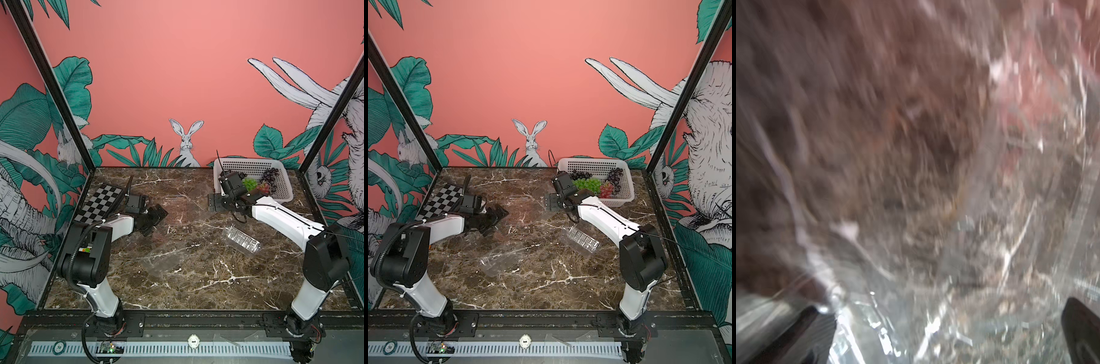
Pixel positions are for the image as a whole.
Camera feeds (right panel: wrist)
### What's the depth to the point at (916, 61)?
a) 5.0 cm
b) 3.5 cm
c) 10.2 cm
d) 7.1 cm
c

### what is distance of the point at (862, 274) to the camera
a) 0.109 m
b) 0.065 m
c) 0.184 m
a

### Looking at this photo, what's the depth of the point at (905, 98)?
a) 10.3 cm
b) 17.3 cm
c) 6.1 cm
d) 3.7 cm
a

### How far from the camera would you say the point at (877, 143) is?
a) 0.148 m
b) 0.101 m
b

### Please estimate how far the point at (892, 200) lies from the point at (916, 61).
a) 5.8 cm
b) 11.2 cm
a

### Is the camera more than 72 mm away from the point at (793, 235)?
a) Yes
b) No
a

